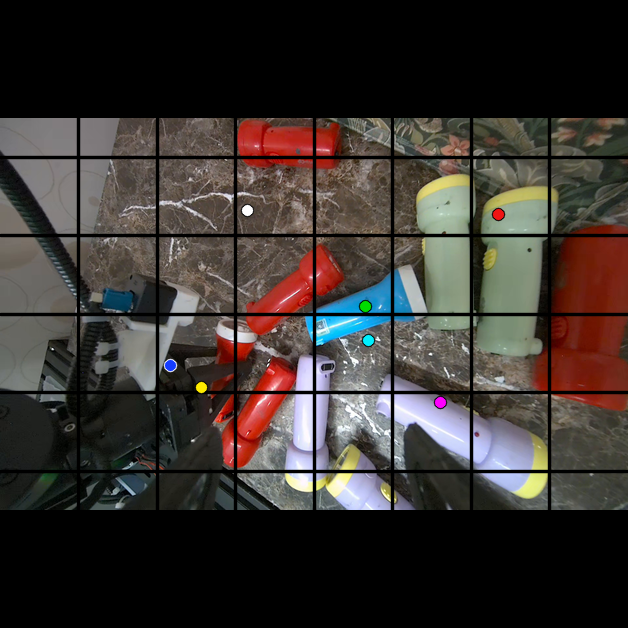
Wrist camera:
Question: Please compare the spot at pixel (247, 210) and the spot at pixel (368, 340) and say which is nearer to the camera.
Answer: spot at pixel (368, 340)

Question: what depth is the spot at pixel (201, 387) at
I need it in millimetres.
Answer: 212

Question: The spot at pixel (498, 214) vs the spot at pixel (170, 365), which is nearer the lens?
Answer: spot at pixel (498, 214)

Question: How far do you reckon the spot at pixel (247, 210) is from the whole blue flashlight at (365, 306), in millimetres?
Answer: 212

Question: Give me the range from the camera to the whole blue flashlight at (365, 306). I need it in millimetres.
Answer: 208

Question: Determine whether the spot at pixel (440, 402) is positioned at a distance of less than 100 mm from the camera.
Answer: no

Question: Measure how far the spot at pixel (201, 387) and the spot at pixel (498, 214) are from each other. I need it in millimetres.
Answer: 294

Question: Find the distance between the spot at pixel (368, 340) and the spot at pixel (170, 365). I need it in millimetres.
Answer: 202

